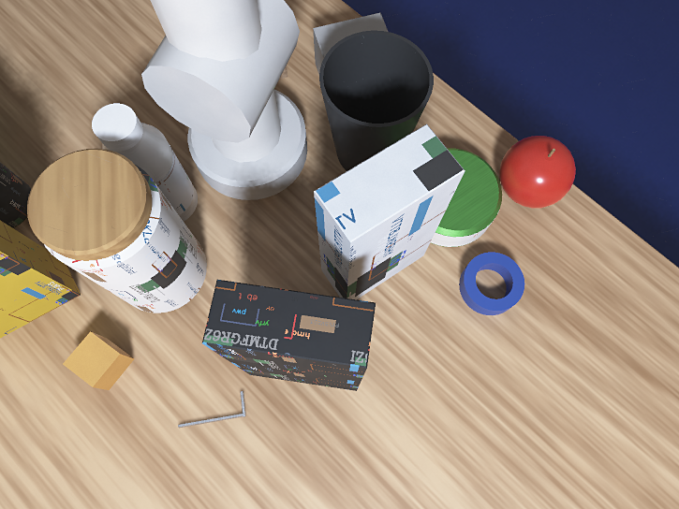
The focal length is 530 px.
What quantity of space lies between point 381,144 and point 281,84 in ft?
0.543

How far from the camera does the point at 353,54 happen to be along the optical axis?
0.433m

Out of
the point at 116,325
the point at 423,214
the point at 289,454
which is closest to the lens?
the point at 423,214

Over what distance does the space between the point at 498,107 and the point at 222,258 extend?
3.718ft

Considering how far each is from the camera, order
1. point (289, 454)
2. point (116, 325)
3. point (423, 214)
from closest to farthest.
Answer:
point (423, 214) < point (289, 454) < point (116, 325)

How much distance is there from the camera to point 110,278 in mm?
354

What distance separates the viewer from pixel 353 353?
0.933 ft

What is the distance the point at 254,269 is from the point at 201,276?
0.046 m

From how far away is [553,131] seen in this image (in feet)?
4.518

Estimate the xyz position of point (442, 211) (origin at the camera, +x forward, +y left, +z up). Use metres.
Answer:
(0.377, -0.073, 0.030)

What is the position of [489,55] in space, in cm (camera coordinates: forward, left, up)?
(145.2, -41.1, 54.5)

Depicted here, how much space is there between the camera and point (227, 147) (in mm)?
448

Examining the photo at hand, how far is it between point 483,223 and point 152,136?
0.273 m

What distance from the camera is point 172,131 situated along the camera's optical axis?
0.516 metres

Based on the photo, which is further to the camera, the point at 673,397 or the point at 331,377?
the point at 673,397

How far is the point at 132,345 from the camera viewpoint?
17.75 inches

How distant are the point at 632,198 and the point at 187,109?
1.259 meters

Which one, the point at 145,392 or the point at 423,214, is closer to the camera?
the point at 423,214

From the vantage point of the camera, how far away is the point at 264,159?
0.468 metres

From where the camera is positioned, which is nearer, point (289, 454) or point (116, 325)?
point (289, 454)

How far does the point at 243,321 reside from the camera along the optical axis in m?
0.290

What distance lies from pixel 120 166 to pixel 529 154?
0.319m

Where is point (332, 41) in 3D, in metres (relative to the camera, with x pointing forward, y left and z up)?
(0.487, 0.006, 0.194)
